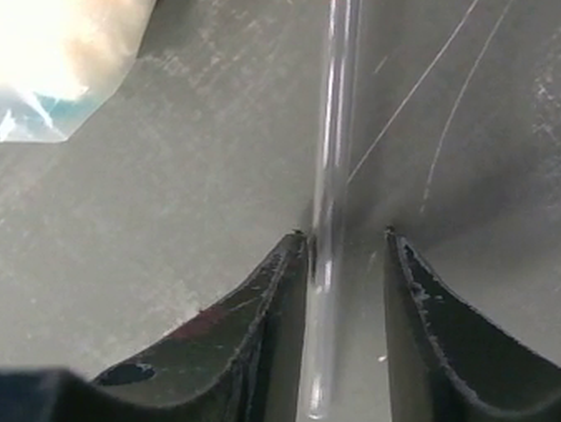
> What's the z-distance of point <405, 27> from the camera?
Roughly 124 millimeters from the viewpoint.
> For point <206, 68> and point <70, 351>, whose distance to the camera is larger?
Looks like point <70, 351>.
> Distance of point <238, 404> from the lens?
Looks like 58 millimeters.
